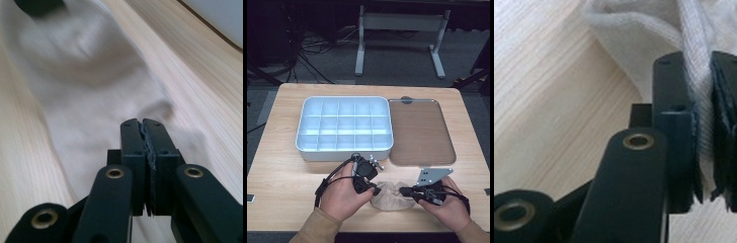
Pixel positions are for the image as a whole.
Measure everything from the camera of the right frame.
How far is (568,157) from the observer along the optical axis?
170mm

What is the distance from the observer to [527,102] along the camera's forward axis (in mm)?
169

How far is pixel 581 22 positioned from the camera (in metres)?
0.173

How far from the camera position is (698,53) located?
109 mm

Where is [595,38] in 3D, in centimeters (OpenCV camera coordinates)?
(-0.9, -3.9, 17.3)

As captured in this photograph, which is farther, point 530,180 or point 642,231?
point 530,180

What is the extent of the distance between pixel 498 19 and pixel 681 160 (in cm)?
12.1

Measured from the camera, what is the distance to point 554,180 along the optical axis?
16.9cm

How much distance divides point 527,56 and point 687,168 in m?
0.109

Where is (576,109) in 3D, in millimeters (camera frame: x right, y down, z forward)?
(-17, -6, 171)

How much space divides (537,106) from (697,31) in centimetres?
8.5

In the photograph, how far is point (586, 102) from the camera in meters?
0.172

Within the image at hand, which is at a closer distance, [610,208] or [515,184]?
[610,208]

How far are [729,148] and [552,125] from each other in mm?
102

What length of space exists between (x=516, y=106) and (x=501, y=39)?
30 mm

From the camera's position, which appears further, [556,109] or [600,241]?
[556,109]

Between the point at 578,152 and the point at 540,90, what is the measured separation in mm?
32

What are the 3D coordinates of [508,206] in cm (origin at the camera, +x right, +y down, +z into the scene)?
(-1.8, 1.4, 6.7)

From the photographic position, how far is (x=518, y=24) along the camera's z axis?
0.170 m

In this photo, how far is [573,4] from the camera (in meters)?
0.173

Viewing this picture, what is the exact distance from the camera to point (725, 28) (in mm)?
172
